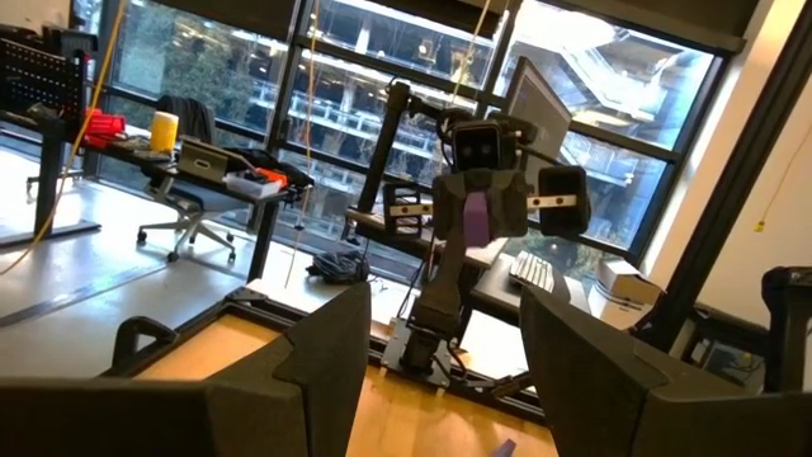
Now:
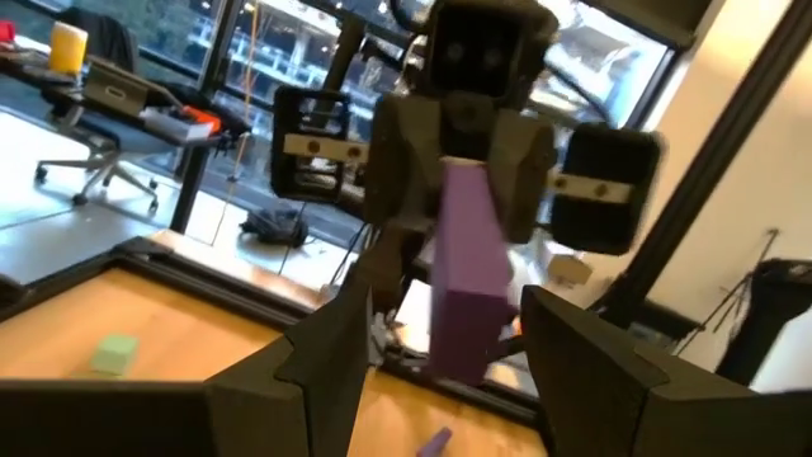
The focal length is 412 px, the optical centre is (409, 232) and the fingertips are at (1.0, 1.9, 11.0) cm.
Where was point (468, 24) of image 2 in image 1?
[471, 136]
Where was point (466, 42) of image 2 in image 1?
[471, 145]
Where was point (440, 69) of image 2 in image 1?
[461, 160]
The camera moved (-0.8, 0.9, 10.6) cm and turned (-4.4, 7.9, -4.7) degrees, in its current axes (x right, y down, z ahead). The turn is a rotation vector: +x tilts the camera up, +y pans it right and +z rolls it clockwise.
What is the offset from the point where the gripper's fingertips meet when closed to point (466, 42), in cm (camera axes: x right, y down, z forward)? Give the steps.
Same point in image 1: (471, 145)
Lens distortion: small
With the camera's turn undone = (471, 145) rotated by (4.4, -7.9, 4.7) degrees = (423, 116)
Shift in y = 116 - 42 = 74 px
Pixels from centre = 116 - 232 = -116 px
Depth = (focal length * move down - pixels from centre * move ahead) / shift = (412 * 0.9 - (-116) * 10.6) / 74 = (370.8 - (-1229.6)) / 74 = 1600.4 / 74 = 21.6 cm
Right of the camera = (x - centre x) * depth / focal length = (466 - 409) * 21.6 / 412 = 3.0 cm
Down from the camera = (y - centre y) * depth / focal length = (42 - 232) * 21.6 / 412 = -10.0 cm
From the fingertips = (right, down, depth) - fingertips = (3.0, -10.0, 21.6) - (1.0, 1.9, 11.0) = (2.0, -11.9, 10.6) cm
Between the fingers? no
